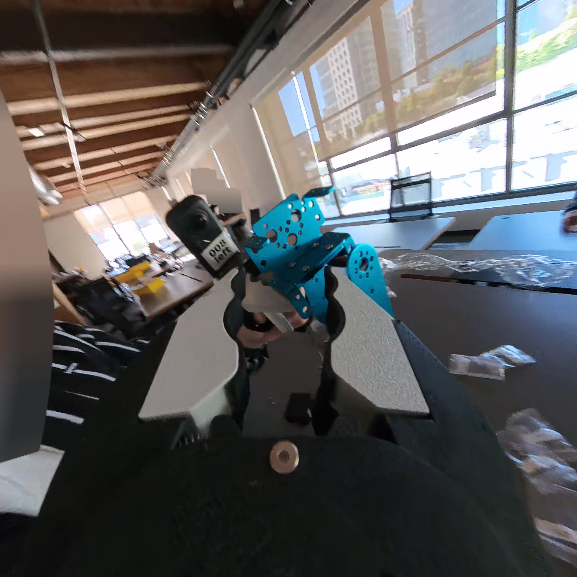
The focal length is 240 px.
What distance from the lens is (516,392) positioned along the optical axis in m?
0.317

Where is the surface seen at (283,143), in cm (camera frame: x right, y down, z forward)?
(-9.5, -277.7, 464.6)

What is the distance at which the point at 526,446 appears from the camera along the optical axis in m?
0.266

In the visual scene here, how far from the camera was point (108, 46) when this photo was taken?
2439 mm

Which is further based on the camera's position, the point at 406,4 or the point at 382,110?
the point at 382,110

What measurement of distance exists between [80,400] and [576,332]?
2.178 ft

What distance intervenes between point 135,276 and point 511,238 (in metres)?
4.296

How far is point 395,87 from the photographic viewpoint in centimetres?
304.4

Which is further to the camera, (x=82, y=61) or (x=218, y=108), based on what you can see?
(x=218, y=108)

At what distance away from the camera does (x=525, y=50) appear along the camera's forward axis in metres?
2.216

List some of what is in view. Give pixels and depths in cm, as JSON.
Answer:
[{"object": "dark bench", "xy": [468, 312], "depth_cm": 47.0}]

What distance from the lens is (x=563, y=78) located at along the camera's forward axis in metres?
2.153

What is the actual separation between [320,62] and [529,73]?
2.511m

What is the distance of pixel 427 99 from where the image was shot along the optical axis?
2886 millimetres

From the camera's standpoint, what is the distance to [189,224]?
9.72 inches

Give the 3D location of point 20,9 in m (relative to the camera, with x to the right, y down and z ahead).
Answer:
(-2.306, -2.399, 2.081)

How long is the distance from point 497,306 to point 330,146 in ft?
14.400

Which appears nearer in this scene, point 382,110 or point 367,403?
point 367,403
